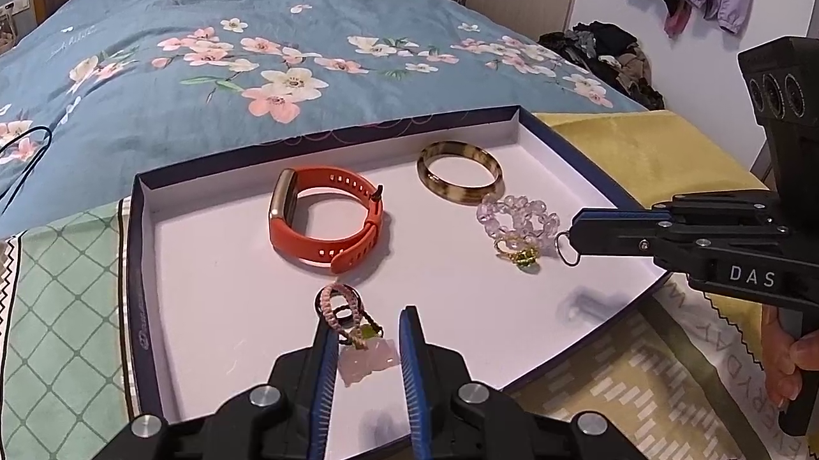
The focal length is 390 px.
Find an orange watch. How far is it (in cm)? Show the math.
Position in the image: (342, 253)
Edge pixels: (272, 197), (378, 235)
Apparent size = sqrt((378 - 272)^2 + (235 - 197)^2) = 113 px
Physical size: about 6.1 cm
Depth = focal length * physical size / apparent size = 390 * 6.1 / 113 = 21.1 cm
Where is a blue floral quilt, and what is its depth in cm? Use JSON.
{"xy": [258, 41], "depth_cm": 68.0}
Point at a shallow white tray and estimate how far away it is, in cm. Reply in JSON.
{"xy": [226, 305], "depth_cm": 18.5}
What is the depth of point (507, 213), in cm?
23.8
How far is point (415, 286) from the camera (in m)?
0.20
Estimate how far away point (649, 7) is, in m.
1.22
